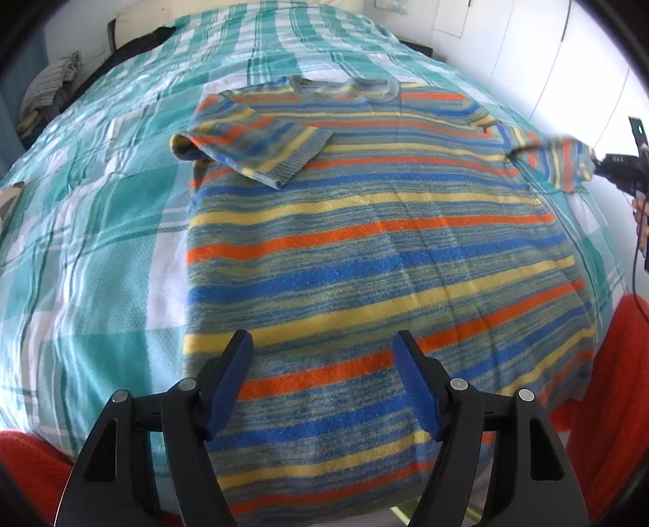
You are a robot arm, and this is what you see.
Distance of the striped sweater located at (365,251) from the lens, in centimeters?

15.4 cm

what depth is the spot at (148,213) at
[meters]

0.169 m

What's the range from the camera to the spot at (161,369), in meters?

0.113 m

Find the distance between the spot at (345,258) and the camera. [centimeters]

15.1 cm

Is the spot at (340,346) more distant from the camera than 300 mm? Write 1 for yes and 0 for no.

0

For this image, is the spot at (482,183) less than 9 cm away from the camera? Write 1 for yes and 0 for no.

0

